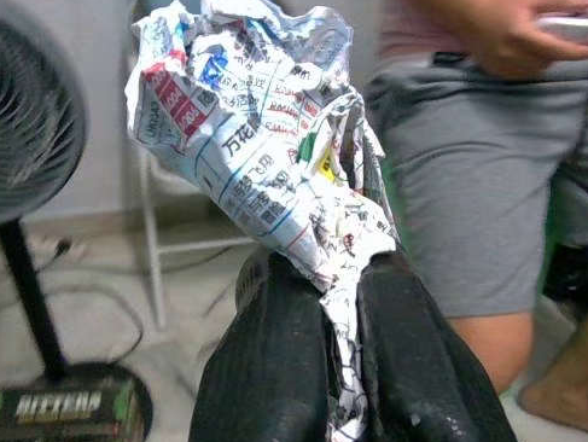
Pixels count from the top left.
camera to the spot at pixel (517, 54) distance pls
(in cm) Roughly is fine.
That's 54 cm.

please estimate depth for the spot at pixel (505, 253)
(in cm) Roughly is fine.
57 cm.

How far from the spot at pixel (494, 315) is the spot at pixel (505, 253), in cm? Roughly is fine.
~7 cm

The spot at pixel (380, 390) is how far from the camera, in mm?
That's 62 mm.

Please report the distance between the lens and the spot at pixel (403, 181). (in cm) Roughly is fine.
I'd estimate 63 cm.

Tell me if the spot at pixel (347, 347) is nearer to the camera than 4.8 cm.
No.

